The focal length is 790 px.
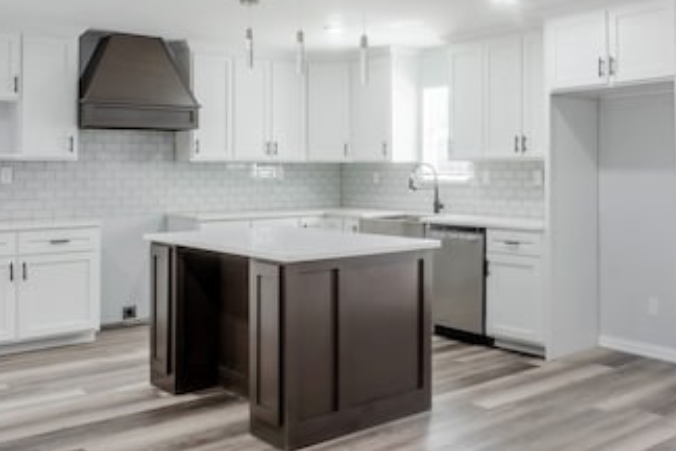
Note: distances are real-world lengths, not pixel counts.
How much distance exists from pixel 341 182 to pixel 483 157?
2.43 m

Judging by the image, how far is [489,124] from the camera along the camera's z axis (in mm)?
5984

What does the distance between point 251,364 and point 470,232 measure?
7.95 feet

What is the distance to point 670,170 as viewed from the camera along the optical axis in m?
5.11

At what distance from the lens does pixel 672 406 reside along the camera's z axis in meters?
4.26

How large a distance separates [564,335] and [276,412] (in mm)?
2433

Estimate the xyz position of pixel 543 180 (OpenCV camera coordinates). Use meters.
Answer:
(1.60, -0.35, 5.96)

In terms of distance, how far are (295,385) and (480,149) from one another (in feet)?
9.55

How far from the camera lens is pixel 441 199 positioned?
6.97 m

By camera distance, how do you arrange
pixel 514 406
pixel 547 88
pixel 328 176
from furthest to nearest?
pixel 328 176 > pixel 547 88 > pixel 514 406

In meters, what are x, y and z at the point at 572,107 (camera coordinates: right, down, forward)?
(1.67, -0.83, 5.38)

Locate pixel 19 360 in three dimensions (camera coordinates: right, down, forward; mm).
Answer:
(-2159, 905, 5850)

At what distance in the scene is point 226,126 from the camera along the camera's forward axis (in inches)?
279

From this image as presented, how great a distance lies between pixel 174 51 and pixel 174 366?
3156 millimetres

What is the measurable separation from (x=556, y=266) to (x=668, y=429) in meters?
1.63

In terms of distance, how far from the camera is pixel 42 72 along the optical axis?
6.21 m

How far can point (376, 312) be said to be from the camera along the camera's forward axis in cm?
410

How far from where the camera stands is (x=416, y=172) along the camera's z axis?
286 inches

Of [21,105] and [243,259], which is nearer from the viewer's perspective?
[243,259]

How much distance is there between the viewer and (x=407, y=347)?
13.9ft

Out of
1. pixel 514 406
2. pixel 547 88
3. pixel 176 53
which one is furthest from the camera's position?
pixel 176 53

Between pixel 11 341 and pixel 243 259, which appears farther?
pixel 11 341

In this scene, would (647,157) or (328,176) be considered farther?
(328,176)
